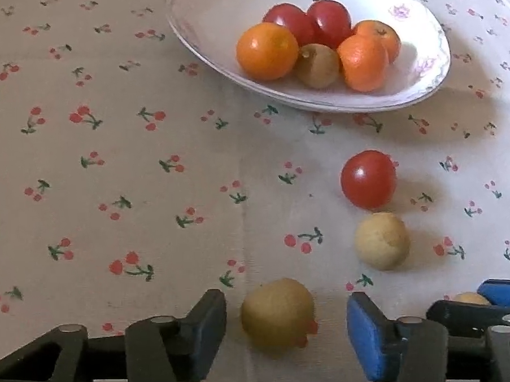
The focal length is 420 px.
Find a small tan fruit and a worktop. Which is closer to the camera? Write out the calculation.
Small tan fruit: pixel (278, 320), depth ≈ 14.8 cm
Worktop: pixel (8, 161), depth ≈ 18.2 cm
Compare the depths: 14.8 < 18.2
Closer: small tan fruit
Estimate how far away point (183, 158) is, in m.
0.210
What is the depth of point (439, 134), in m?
0.258
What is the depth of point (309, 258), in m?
0.198
